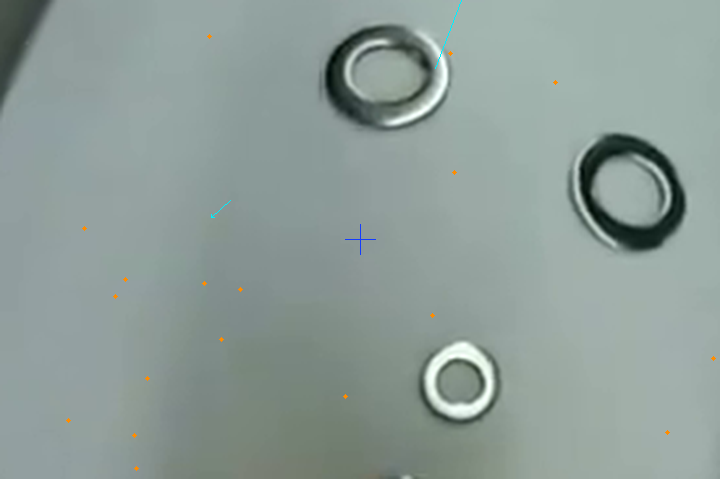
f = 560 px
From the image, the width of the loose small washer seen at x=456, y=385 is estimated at 2 cm.
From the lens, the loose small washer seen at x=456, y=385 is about 13 cm away.
